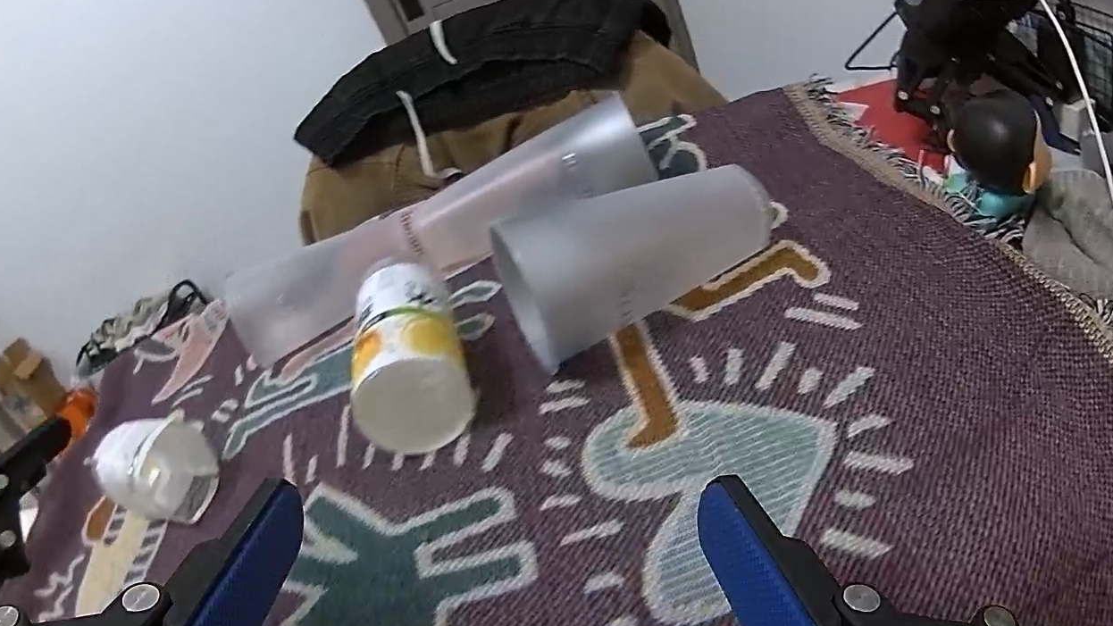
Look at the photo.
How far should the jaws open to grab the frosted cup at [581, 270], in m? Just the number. 0.067
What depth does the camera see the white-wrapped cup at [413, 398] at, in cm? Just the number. 27.2
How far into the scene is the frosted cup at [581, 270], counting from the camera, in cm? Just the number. 25.9
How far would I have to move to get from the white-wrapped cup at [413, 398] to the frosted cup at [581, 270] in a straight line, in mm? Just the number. 104
